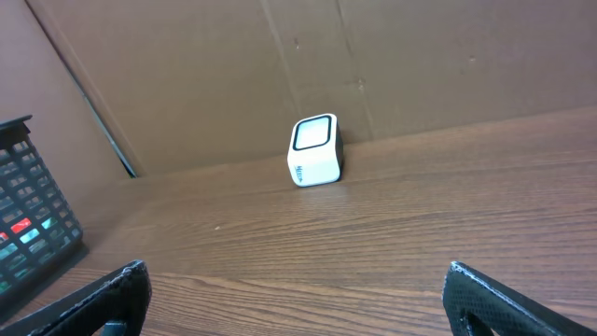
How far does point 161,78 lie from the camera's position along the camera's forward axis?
2.595 ft

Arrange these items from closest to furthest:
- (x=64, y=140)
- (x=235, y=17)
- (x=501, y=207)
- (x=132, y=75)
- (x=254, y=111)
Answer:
(x=501, y=207), (x=235, y=17), (x=254, y=111), (x=132, y=75), (x=64, y=140)

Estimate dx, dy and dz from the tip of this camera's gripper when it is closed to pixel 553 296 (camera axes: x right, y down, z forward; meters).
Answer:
(0.209, 0.070, 0.148)

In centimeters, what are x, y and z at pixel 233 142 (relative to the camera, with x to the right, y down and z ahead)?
(-16.4, -6.4, 79.8)

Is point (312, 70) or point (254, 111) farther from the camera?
point (254, 111)

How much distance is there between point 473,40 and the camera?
0.486 meters

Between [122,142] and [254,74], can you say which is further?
[122,142]

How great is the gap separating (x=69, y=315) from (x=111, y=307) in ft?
0.045

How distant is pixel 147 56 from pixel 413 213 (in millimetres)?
740

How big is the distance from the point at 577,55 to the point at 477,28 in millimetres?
145

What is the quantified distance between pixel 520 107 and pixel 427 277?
38.7 cm

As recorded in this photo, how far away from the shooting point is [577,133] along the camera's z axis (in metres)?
0.419

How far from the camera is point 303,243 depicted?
1.350 feet

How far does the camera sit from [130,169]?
1.058 m

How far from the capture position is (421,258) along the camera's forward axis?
0.323 metres

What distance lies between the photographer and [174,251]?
50.6 centimetres

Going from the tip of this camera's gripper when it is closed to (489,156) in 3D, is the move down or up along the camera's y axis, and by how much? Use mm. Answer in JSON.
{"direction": "up", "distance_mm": 50}

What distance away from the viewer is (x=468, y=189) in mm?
396

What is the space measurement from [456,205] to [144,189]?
2.625 feet

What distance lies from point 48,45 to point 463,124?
3.850ft

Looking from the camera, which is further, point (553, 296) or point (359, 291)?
point (359, 291)

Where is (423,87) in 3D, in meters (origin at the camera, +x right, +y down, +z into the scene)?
(0.234, -0.145, 0.550)

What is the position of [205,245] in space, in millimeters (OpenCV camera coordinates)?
(-146, 128, 488)

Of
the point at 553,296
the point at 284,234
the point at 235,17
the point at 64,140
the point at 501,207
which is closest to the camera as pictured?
the point at 553,296

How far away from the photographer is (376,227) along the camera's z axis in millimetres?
389

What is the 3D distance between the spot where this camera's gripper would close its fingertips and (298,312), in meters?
0.248

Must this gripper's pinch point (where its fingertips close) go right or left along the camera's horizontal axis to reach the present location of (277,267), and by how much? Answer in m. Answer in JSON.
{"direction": "left", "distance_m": 0.023}
